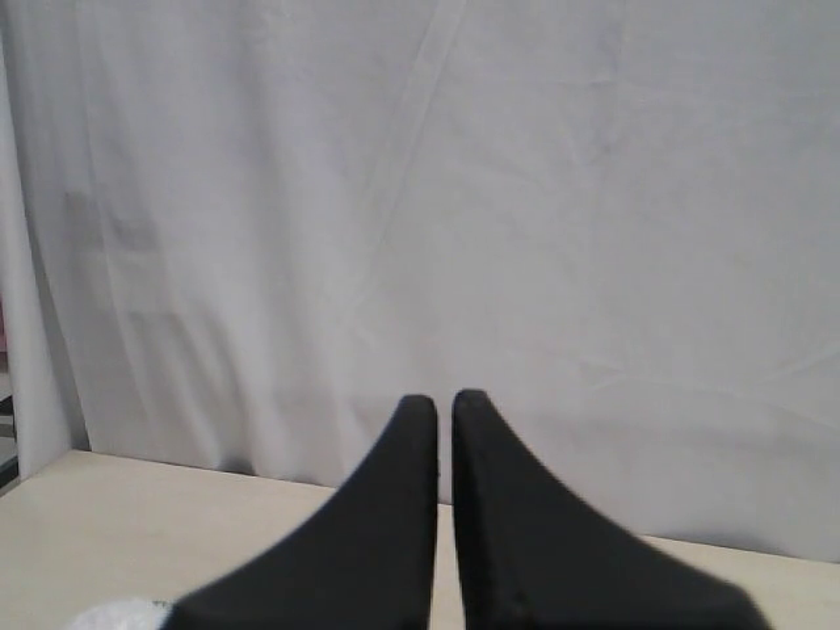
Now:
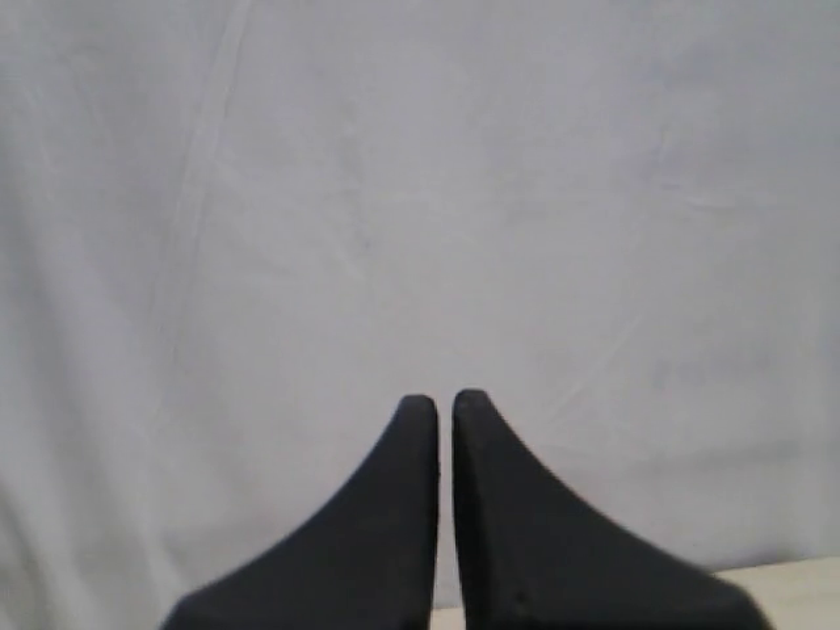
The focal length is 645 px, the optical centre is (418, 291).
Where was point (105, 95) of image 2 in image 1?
out of view
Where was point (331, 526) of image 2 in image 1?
on the gripper
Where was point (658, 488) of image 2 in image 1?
out of view
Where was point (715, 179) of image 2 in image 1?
out of view
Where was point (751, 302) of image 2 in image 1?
out of view
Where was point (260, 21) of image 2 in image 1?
out of view
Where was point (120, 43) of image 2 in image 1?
out of view
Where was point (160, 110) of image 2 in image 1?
out of view
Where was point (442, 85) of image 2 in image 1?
out of view
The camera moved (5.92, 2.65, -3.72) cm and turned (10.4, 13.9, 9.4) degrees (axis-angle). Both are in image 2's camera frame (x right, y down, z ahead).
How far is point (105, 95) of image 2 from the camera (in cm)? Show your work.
Same point in image 1: out of view, so can't triangulate
Depth ≈ 47.4 cm
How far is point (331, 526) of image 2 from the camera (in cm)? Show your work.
Same point in image 1: it moves with the camera, so can't triangulate
Depth ≈ 7.3 cm
